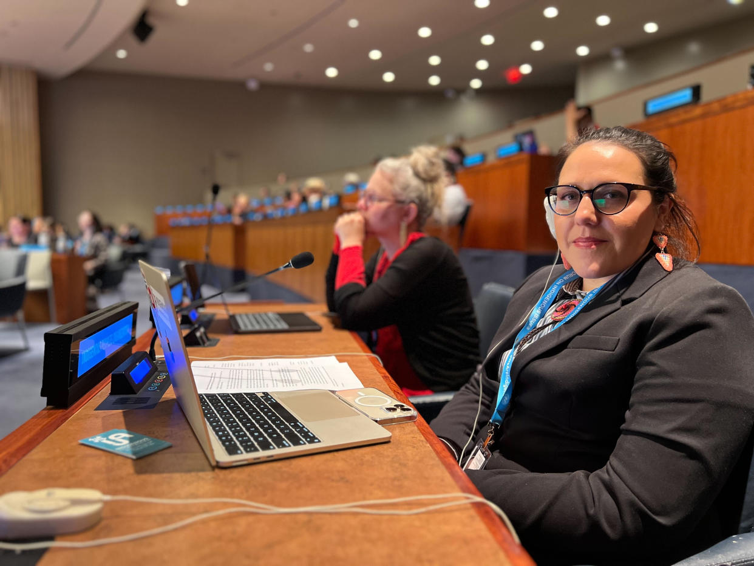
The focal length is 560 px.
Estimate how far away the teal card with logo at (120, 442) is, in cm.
81.1
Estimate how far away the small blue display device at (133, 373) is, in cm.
107.9
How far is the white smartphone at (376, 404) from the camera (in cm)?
99.7
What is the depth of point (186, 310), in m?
1.475
